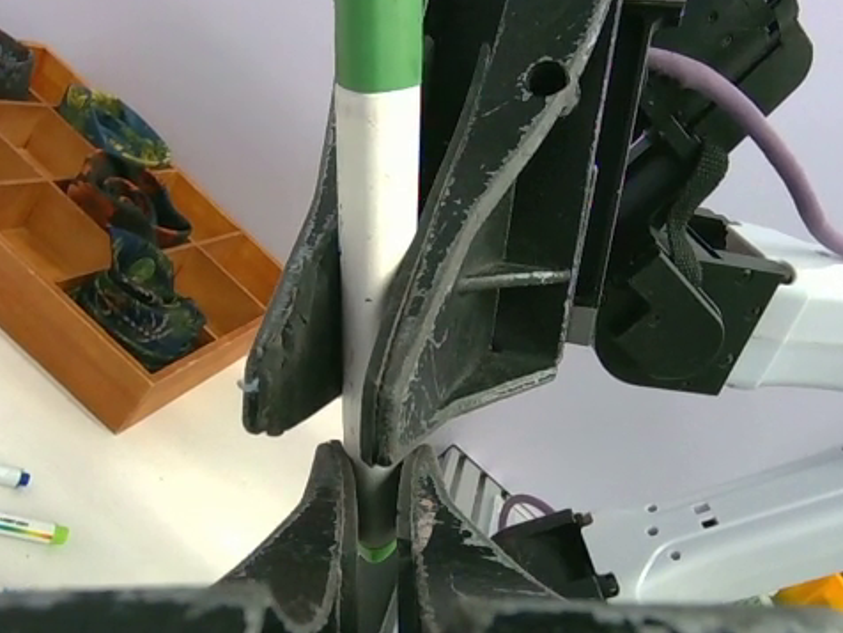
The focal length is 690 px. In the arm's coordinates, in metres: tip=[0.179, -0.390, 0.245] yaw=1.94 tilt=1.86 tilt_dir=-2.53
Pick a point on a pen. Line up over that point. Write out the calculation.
Pen: at (6, 476)
Where the gripper would land: (382, 458)
Offset right in the picture: about -0.075 m
Offset up in the picture: about 0.162 m, ignoring height (the point only appears below the landing spot because of the viewpoint)
Picture right, in the arm's axes = (cos(yaw), sin(yaw)) = (cos(1.94), sin(1.94)) = (-0.361, 0.933)
Picture up, in the arm's axes = (-sin(yaw), cos(yaw)) = (-0.933, -0.361)
Move = offset right * picture right + offset up * picture up = -0.075 * (-0.361, 0.933) + 0.162 * (-0.933, -0.361) = (-0.124, -0.128) m
New position = tip + move = (0.179, -0.390) + (-0.124, -0.128) = (0.055, -0.518) m
Distance to move = sqrt((-0.124)^2 + (-0.128)^2) = 0.178 m
Lined up before moving (within 0.02 m)? 0.178 >= 0.02, so no
